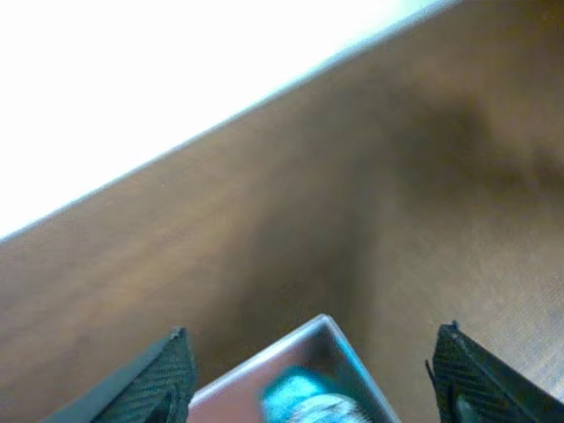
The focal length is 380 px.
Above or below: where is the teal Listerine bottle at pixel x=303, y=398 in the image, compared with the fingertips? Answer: below
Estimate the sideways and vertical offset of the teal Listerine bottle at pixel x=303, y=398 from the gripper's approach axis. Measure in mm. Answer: left: 4 and down: 74
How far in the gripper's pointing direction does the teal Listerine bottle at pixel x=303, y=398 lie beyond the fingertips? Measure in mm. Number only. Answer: 43
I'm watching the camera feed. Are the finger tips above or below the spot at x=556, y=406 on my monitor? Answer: above
